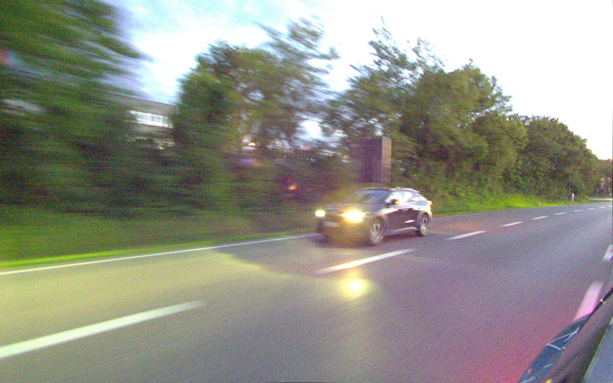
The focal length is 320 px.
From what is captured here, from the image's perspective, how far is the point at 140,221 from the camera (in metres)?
10.6

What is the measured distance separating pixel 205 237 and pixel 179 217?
1702mm

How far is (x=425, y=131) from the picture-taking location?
2766 centimetres

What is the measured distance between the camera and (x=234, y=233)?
1146 centimetres

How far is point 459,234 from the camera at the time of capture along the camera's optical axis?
11.1m

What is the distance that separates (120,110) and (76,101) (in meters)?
1.61

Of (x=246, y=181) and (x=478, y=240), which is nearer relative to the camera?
(x=478, y=240)

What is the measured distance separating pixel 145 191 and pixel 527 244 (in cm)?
1270

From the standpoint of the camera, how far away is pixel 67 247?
27.4 feet

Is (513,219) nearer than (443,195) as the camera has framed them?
Yes

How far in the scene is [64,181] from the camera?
29.3 feet

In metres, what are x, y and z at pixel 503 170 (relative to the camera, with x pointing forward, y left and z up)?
(38.71, -24.54, 2.02)

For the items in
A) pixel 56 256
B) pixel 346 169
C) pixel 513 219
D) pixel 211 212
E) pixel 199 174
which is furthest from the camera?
pixel 346 169

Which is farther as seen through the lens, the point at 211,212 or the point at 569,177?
the point at 569,177

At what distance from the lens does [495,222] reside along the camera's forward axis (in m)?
15.2

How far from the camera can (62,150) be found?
10.9 meters

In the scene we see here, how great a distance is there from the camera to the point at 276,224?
43.2ft

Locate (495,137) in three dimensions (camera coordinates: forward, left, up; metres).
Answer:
(36.23, -22.12, 5.57)

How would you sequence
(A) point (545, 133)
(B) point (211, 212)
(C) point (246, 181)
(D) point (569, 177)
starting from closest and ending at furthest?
(B) point (211, 212)
(C) point (246, 181)
(A) point (545, 133)
(D) point (569, 177)

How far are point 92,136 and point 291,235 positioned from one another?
8.40m

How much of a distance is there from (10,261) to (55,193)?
3.64 meters

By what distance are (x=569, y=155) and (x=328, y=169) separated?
168 ft

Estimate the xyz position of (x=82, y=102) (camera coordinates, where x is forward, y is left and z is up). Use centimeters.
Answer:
(1220, 846, 317)
